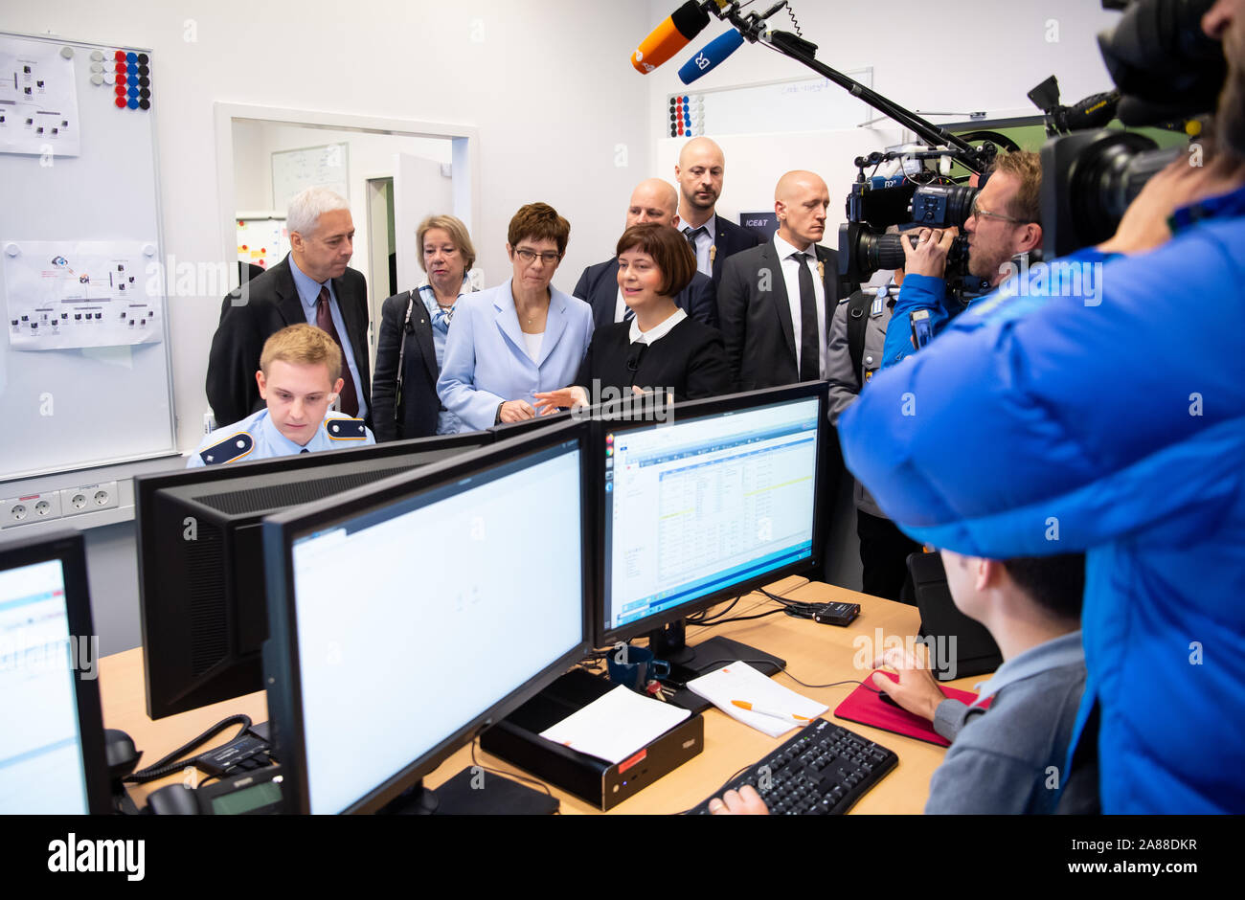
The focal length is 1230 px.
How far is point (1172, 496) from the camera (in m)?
1.207
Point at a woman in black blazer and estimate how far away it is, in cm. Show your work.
Pixel: (421, 335)
Edge pixels: (396, 439), (448, 215)
Apparent span = √((448 - 396)² + (439 - 215)²) = 230 px
Physical span ≈ 77.4 cm
Distance = focal length × physical span / apparent span = 1230 × 77.4 / 230 = 413.9 cm
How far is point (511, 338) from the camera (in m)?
3.577
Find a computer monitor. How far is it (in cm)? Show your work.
Pixel: (421, 613)
Edge pixels: (282, 788), (589, 426)
Apparent span = √((589 - 282)² + (788 - 426)²) = 475 px
Physical span ≈ 60.8 cm
Distance = focal length × physical span / apparent span = 1230 × 60.8 / 475 = 157.4 cm
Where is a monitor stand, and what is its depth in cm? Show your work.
Pixel: (472, 797)
Edge pixels: (380, 811), (555, 797)
Apparent span = √((555 - 380)² + (811 - 797)²) = 176 px
Physical span ≈ 25.4 cm
Distance = focal length × physical span / apparent span = 1230 × 25.4 / 176 = 177.5 cm
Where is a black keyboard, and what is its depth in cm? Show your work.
Pixel: (813, 771)
Edge pixels: (689, 811), (893, 753)
Apparent span = √((893 - 689)² + (811 - 753)²) = 212 px
Physical span ≈ 31.9 cm
Distance = focal length × physical span / apparent span = 1230 × 31.9 / 212 = 185.1 cm
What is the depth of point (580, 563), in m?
1.937
